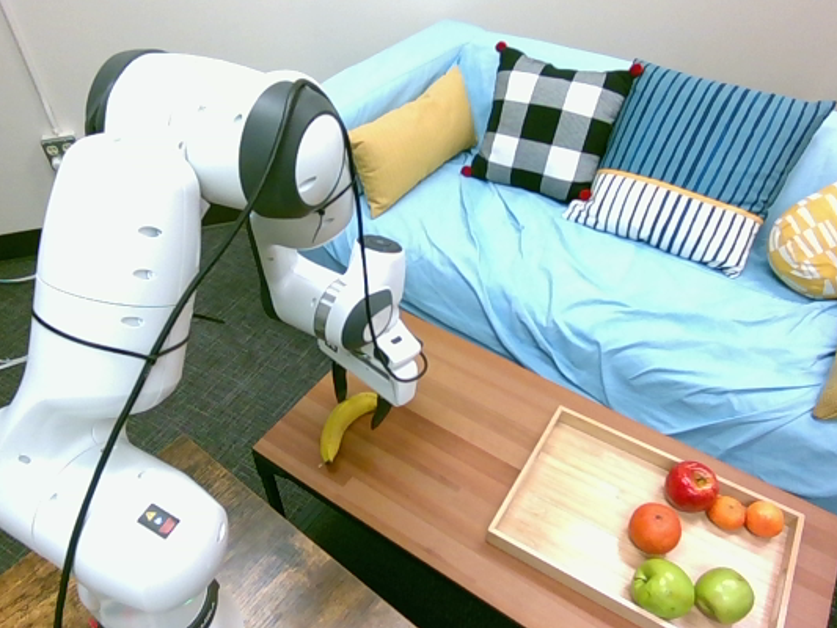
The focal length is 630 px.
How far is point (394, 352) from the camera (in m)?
0.98
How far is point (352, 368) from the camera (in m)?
1.07
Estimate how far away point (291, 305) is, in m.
0.89
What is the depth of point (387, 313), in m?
0.90
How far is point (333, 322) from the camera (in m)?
0.87
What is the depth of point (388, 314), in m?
0.91
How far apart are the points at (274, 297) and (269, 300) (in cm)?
1.1
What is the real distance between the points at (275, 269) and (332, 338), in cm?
12.5
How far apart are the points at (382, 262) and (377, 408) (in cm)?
28.8
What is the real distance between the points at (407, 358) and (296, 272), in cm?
22.4
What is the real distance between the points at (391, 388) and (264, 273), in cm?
28.8
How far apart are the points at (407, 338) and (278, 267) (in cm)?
26.1
